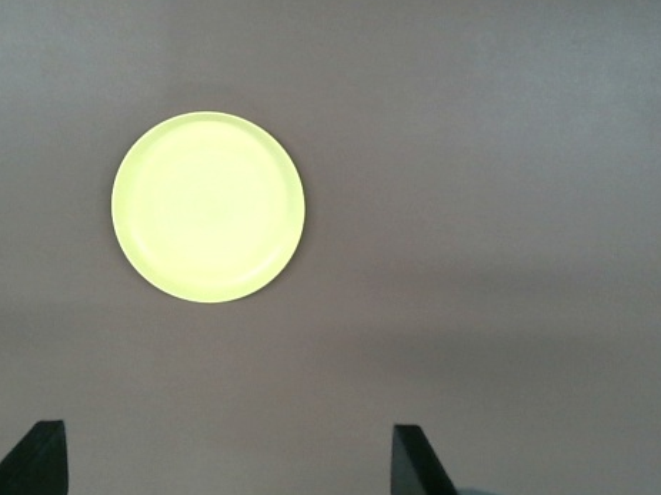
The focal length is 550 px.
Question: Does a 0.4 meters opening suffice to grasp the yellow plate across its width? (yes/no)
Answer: yes

